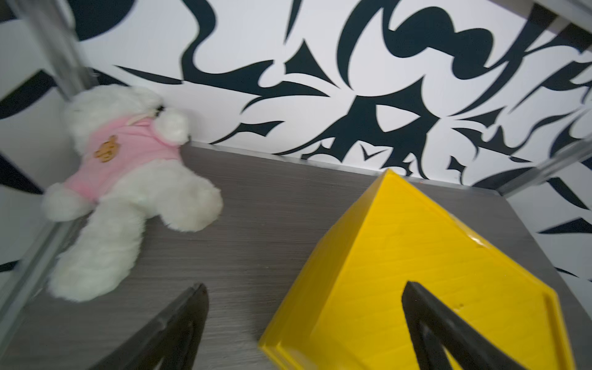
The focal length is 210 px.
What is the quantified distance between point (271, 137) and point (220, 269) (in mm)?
279

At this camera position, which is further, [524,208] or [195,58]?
[524,208]

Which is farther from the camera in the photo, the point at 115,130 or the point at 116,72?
the point at 116,72

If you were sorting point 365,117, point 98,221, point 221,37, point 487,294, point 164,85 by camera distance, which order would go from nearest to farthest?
point 487,294
point 98,221
point 221,37
point 164,85
point 365,117

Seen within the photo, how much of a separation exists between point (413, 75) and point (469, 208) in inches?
18.06

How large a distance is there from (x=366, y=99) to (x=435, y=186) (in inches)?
15.40

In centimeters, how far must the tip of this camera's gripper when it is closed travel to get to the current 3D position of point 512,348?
19.5

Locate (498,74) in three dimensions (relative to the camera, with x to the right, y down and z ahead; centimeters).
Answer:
(40.7, -20.1, 42.6)

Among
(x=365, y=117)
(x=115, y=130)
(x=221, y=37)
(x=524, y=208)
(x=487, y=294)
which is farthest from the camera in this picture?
(x=524, y=208)

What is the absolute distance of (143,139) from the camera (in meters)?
0.30

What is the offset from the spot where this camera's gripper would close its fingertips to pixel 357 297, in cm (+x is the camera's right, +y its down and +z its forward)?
(4.0, 2.9, 5.3)

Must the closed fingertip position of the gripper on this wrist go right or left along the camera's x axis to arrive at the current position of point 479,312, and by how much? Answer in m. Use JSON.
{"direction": "right", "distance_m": 0.147}

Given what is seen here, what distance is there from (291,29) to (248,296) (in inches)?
15.62

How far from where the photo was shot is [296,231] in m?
0.41

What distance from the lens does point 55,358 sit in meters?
0.23

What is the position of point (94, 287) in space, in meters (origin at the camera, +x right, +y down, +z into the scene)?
(-0.225, 0.111, 0.224)

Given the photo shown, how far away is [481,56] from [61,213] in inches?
28.81

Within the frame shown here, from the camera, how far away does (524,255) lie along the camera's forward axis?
1.906 feet

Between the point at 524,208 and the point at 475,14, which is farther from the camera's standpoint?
the point at 524,208

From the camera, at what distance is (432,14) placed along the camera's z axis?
0.33 m

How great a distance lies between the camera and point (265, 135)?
47.6 centimetres

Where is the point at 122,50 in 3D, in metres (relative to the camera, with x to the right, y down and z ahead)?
(-0.275, -0.183, 0.316)

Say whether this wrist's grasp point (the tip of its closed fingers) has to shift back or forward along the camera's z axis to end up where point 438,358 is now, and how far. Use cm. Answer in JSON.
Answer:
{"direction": "back", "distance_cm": 2.7}

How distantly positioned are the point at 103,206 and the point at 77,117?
130mm

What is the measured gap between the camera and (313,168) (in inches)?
20.48

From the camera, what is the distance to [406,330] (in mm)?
147

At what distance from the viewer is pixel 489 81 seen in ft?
1.43
